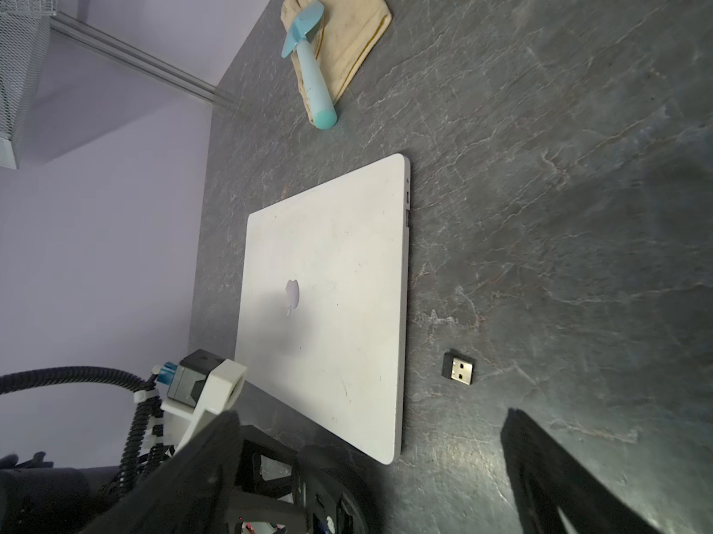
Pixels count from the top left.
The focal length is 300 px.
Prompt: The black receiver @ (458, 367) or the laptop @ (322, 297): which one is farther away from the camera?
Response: The laptop

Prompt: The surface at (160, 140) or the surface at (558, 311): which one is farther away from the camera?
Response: The surface at (160, 140)

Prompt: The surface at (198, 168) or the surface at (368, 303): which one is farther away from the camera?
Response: The surface at (198, 168)

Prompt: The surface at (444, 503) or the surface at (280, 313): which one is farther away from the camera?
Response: The surface at (280, 313)

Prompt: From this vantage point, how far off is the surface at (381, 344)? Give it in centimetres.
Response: 22.4 centimetres

